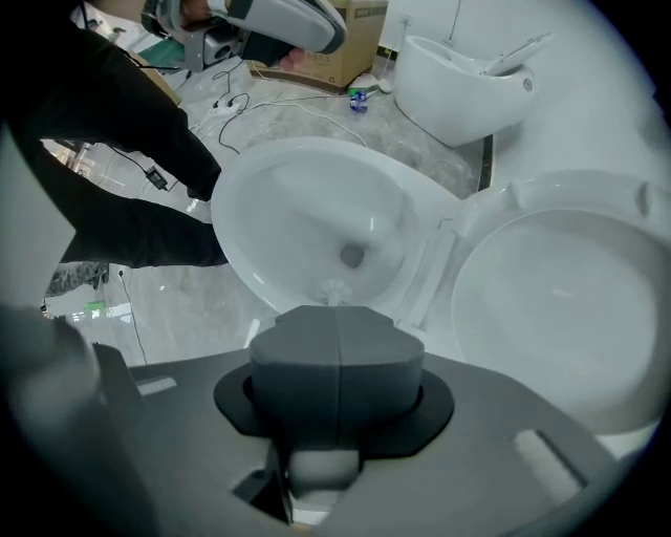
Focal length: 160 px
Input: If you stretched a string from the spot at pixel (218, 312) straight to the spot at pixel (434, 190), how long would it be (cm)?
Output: 94.8 cm
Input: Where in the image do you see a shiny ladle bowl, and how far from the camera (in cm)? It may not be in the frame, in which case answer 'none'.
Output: none
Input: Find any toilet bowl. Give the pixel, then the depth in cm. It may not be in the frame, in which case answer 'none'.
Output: (284, 210), 35.7 cm
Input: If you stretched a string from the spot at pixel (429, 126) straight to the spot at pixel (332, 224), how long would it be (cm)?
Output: 83.6 cm
